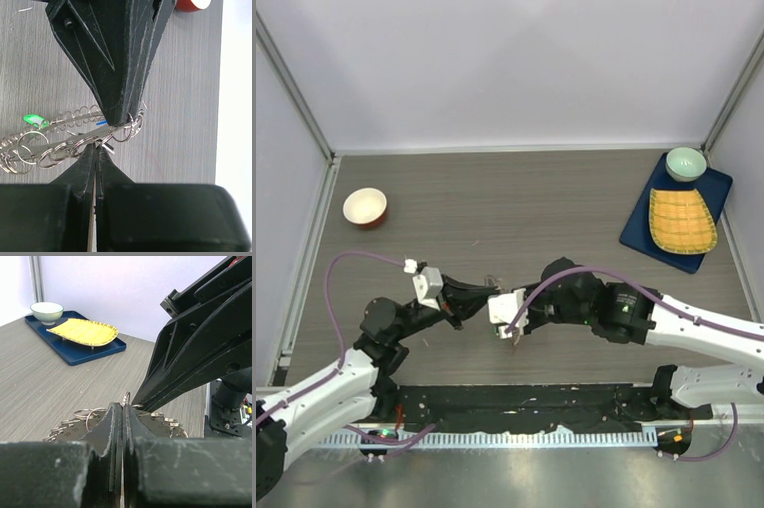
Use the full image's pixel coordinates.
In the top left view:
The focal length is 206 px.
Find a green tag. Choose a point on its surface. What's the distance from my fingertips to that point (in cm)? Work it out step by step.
Where the fingertips would meet: at (94, 150), depth ~ 14.9 cm
Green tag: at (35, 121), depth ~ 31.9 cm
Ahead = object depth - fingertip depth = 31.9 - 14.9 = 17.0 cm
Right of the fingertips ~ -9.6 cm
Down from the fingertips ~ -2.5 cm
Straight-line distance = sqrt(ahead**2 + right**2 + down**2) = sqrt(17.0**2 + (-9.6)**2 + (-2.5)**2) = 19.7 cm
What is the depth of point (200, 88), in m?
0.585
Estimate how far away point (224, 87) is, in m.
0.655
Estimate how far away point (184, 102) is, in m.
0.543
